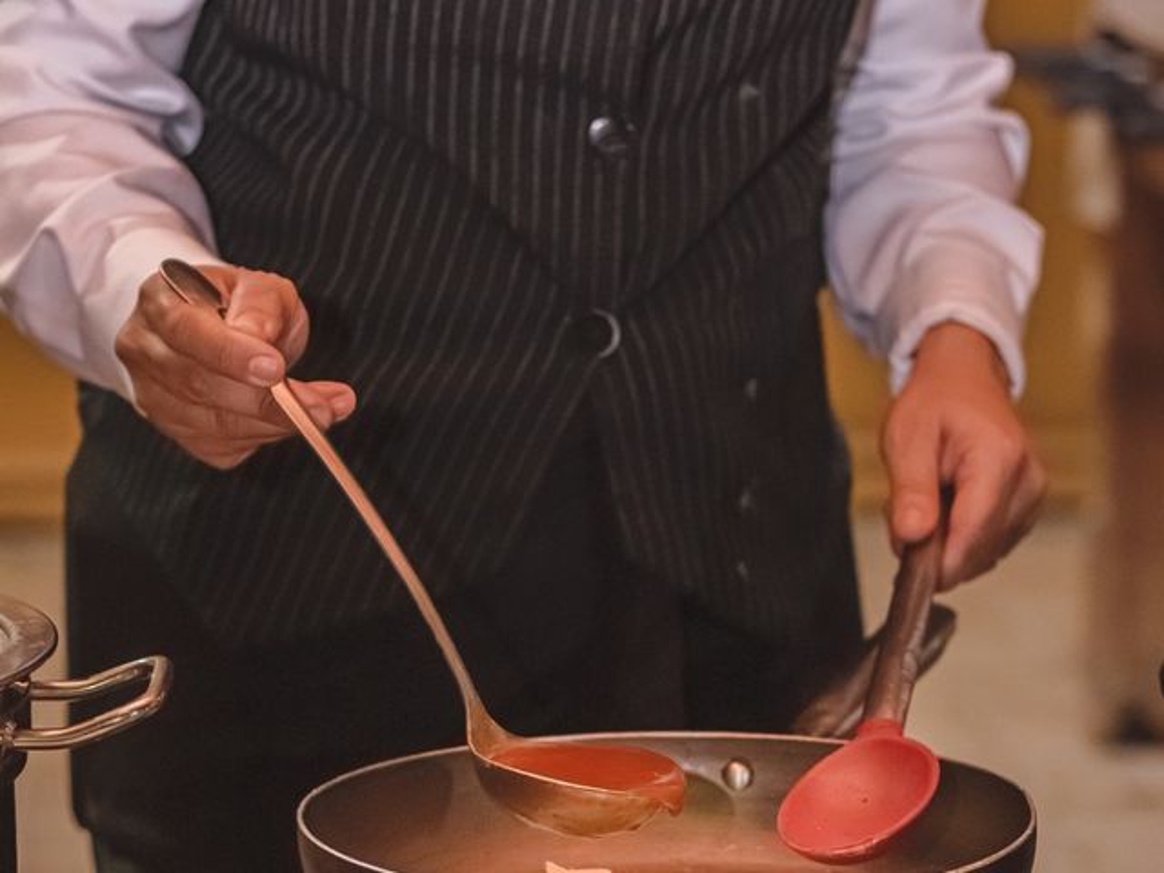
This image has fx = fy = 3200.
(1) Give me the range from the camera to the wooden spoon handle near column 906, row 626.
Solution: 5.2 feet
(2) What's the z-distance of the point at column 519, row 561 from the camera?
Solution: 5.9 feet
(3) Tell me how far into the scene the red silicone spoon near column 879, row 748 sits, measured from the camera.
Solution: 4.9 feet
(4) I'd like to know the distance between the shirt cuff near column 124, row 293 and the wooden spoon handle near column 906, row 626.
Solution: 1.4 feet
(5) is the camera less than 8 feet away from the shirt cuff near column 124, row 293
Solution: Yes
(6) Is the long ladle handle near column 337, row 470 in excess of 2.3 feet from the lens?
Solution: Yes
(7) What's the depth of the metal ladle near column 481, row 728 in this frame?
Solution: 4.9 feet
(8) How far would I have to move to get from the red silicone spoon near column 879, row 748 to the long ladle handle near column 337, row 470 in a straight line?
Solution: 0.9 feet
